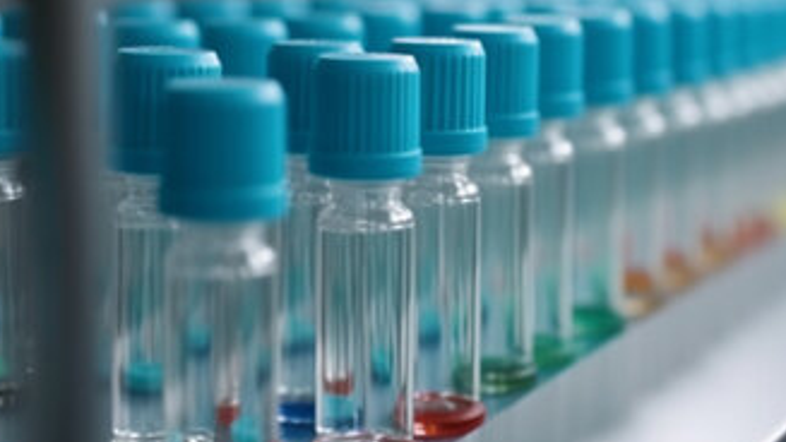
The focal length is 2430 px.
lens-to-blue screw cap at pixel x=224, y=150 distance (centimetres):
25.4
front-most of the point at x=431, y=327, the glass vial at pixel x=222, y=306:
glass vial at pixel x=222, y=306
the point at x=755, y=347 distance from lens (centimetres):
36.4
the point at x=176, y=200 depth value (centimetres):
25.5
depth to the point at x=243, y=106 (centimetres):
25.4
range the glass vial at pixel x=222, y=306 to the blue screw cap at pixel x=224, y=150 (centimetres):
2.3
